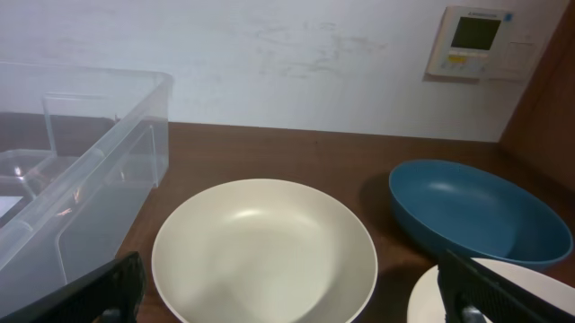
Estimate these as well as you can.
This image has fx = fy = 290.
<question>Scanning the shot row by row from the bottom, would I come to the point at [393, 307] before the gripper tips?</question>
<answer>Yes.</answer>
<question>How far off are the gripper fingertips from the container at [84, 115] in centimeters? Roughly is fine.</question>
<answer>About 44 cm from the container at [84, 115].</answer>
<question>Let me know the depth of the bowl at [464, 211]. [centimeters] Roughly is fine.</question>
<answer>42 cm from the camera.</answer>
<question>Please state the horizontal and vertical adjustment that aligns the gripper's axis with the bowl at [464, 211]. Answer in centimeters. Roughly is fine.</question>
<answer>To line the gripper up with the bowl at [464, 211] in its own frame, it should move 26 cm to the right and 17 cm down.</answer>
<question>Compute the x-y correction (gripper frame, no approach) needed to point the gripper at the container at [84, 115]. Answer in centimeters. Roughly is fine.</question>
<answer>The gripper should go 29 cm to the left and 4 cm down.</answer>
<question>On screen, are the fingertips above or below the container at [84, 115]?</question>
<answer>The fingertips appear below the container at [84, 115] in the image.</answer>
